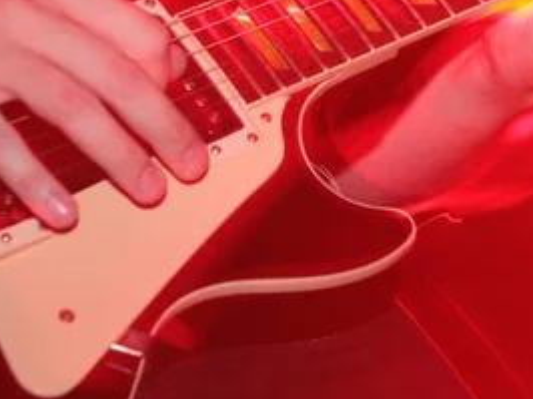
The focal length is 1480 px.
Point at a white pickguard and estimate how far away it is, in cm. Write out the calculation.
Pixel: (113, 263)
Opposite edges: (1, 347), (285, 107)
Apparent size = sqrt((285 - 1)^2 + (347 - 107)^2) = 372 px
True size ≈ 18.0 cm
Depth = focal length * true size / apparent size = 1480 * 18.0 / 372 = 71.6 cm
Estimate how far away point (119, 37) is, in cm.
71.6
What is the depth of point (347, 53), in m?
0.799
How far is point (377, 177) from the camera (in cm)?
95.3
